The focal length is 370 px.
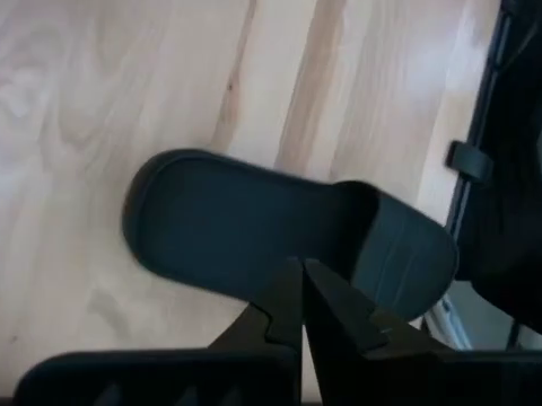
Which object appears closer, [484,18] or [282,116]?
[282,116]

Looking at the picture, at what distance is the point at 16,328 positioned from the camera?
0.196 metres

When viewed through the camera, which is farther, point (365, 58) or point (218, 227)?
point (365, 58)

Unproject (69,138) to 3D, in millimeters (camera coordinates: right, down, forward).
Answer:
(-113, -36, 204)

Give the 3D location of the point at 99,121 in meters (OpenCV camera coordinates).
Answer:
(-0.099, -0.047, 0.211)

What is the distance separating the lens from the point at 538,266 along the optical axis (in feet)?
2.308

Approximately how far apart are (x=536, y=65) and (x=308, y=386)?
2.221 ft

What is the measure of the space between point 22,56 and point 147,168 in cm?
8.9

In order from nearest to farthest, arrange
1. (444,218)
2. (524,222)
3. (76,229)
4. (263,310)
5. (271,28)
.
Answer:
(263,310) < (76,229) < (271,28) < (444,218) < (524,222)

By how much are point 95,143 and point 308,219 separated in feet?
0.449

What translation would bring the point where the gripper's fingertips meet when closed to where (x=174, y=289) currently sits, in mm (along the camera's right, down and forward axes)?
(-71, 35, 123)

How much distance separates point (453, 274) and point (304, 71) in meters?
0.205

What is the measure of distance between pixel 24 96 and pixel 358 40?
234mm

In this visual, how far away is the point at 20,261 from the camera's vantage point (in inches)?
7.72

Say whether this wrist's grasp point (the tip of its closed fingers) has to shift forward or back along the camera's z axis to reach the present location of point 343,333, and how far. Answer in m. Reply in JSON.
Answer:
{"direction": "back", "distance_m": 0.043}

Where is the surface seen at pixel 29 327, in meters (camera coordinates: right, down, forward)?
(-0.134, 0.069, 0.199)

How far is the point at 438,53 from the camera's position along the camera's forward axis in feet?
1.069

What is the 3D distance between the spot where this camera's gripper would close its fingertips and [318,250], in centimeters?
13.2

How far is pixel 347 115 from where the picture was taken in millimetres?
287

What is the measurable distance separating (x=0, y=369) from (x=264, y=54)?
0.247m

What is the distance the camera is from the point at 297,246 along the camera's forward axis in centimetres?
23.7

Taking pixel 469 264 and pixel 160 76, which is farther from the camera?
pixel 469 264

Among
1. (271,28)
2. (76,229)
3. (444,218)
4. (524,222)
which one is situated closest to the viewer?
(76,229)

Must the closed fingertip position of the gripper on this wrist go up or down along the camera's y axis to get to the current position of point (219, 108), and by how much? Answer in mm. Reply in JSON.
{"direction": "up", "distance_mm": 82}

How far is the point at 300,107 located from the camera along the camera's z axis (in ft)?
0.879

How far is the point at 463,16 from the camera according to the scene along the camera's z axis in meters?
0.338

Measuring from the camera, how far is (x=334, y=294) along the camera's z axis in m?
0.079
